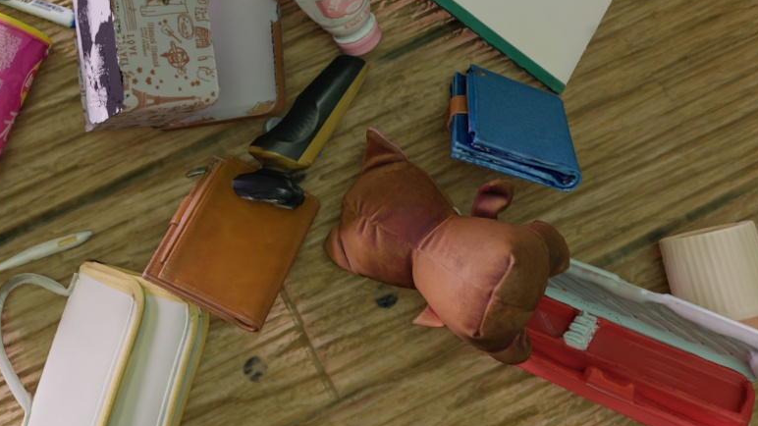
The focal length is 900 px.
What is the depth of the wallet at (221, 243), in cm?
74.9
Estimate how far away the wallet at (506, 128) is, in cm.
75.4
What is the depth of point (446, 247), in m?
0.661
